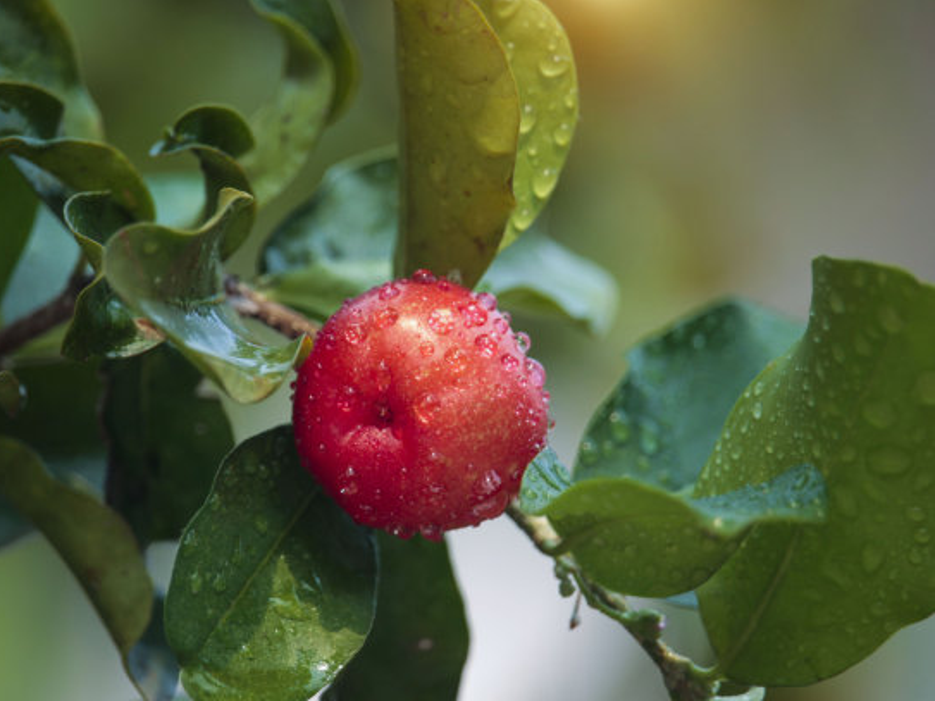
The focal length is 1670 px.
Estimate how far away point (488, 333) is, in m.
0.136
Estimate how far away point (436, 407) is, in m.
0.132
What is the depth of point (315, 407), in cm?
13.5
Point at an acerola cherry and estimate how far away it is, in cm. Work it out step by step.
Pixel: (421, 409)
Opposite edges: (414, 274), (427, 536)
Size in pixels = sqrt((427 - 414)^2 + (536 - 274)^2) = 262 px
Actual size ≈ 2.1 cm
Depth = focal length * actual size / size in pixels = 1670 * 2.1 / 262 = 13.4 cm
